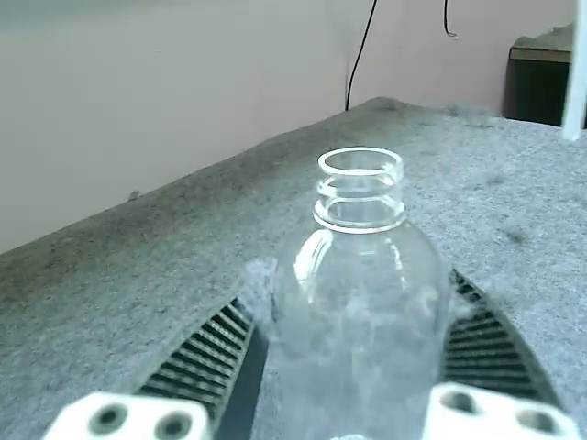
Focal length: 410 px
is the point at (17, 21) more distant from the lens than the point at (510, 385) yes
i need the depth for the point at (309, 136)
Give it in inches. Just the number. 23.9
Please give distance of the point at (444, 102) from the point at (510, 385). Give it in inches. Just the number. 34.2
